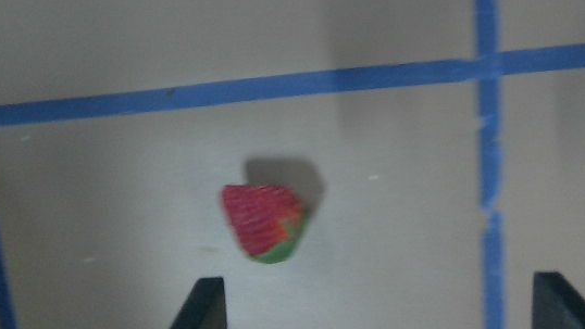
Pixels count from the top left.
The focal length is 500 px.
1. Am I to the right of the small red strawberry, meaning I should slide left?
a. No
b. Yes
b. Yes
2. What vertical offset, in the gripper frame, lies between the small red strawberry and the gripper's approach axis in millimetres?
6 millimetres up
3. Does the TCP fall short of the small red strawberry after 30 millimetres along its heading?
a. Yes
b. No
a. Yes
